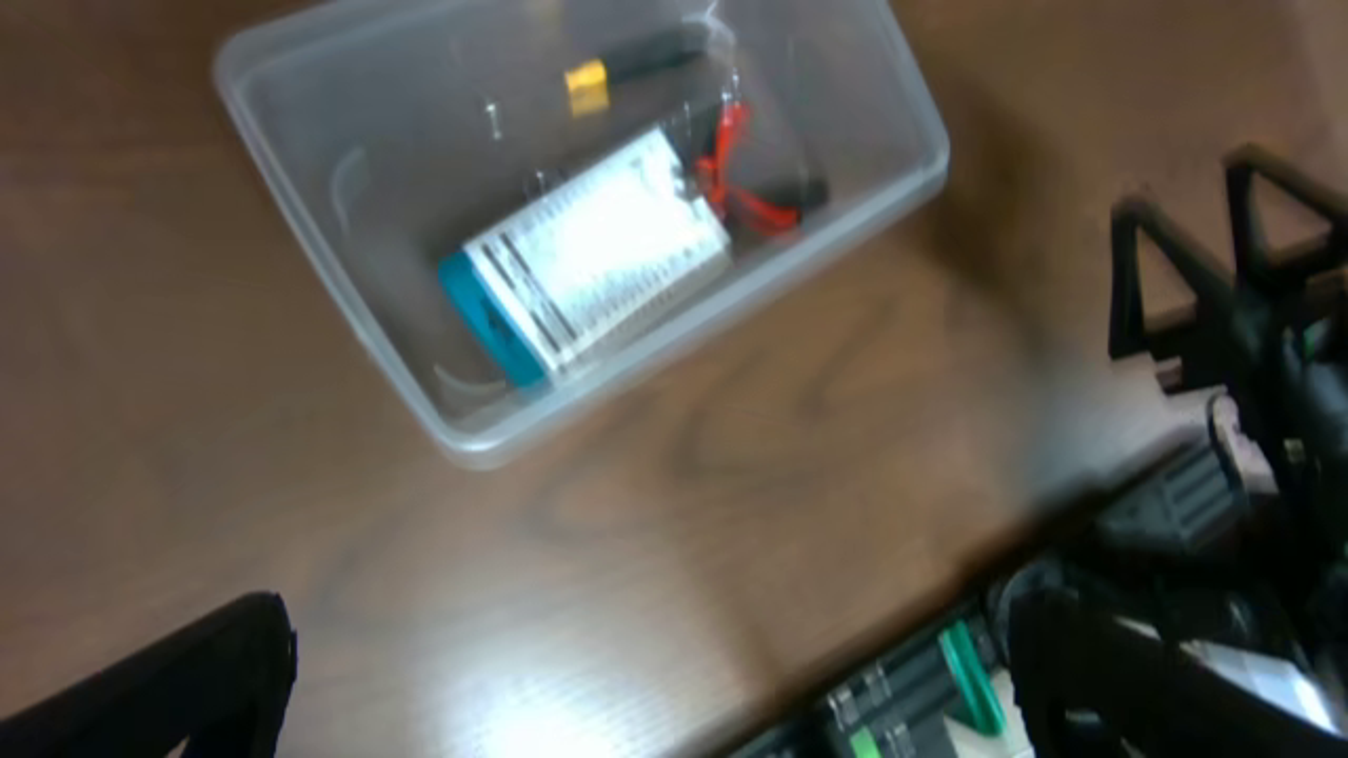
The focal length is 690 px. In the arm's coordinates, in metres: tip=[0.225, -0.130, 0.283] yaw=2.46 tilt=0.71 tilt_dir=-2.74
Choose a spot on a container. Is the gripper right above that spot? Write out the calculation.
Container: at (409, 123)
Where the gripper would land: (469, 522)
Gap right in the image ≈ -0.044 m
Gap up in the image ≈ 0.223 m
Image right, in the arm's axes = (cos(yaw), sin(yaw)) = (cos(2.46), sin(2.46)) = (-0.777, 0.630)
Image up, in the arm's axes = (-sin(yaw), cos(yaw)) = (-0.630, -0.777)
Move = gap right × image right + gap up × image up = -0.044 × (-0.777, 0.630) + 0.223 × (-0.630, -0.777) = (-0.106, -0.201) m
New position = tip + move = (0.225, -0.130) + (-0.106, -0.201) = (0.119, -0.331) m
Distance to move = √((-0.106)² + (-0.201)²) = 0.227 m
Lined up (within 0.02 m)? 0.227 ≥ 0.02, so no
